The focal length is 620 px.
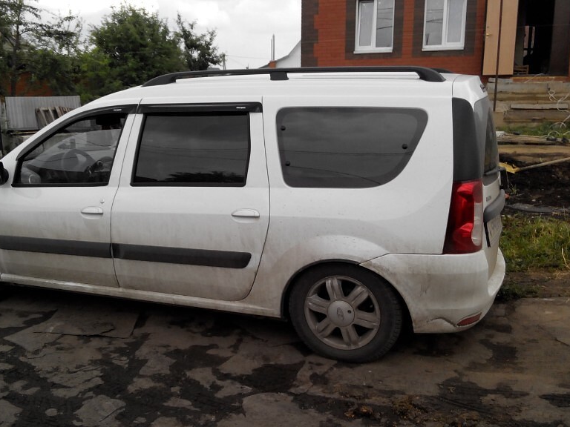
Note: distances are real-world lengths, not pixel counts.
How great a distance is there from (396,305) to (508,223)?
11.5ft

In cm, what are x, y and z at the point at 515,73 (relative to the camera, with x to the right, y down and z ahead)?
(666, -405, 1819)

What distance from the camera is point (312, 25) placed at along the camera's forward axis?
18.0m

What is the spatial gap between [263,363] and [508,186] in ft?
18.8

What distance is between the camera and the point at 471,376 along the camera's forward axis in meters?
3.77

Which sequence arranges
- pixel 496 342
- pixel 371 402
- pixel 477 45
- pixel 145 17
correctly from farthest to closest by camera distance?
pixel 145 17
pixel 477 45
pixel 496 342
pixel 371 402

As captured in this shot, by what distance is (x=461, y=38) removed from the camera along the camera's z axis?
17.1 metres

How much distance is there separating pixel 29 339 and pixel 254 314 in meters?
1.67

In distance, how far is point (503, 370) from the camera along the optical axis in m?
3.84

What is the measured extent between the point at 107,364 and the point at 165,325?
2.31 ft

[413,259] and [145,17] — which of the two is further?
[145,17]

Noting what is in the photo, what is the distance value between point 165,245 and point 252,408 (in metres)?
1.31

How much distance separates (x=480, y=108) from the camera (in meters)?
3.89

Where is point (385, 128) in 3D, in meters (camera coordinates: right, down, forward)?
(0.61, -0.51, 3.77)

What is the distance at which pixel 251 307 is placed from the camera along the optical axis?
4111 millimetres

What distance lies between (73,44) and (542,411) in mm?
22114

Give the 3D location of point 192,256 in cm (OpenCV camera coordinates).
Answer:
(-62, 29, 409)

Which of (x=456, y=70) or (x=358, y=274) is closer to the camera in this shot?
(x=358, y=274)

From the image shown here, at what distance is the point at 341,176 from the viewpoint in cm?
382

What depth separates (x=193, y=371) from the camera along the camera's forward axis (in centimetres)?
386

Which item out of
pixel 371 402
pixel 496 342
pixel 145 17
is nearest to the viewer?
pixel 371 402

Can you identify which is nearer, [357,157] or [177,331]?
[357,157]

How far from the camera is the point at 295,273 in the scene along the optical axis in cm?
391
